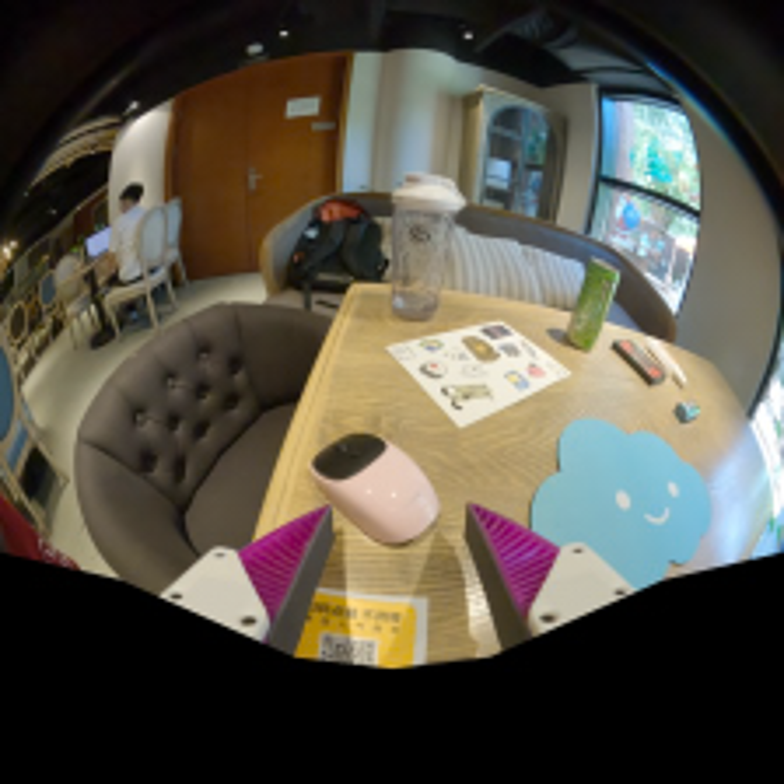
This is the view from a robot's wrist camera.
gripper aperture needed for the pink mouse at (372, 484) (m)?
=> 0.061 m.
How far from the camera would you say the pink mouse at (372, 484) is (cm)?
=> 20.4 cm.
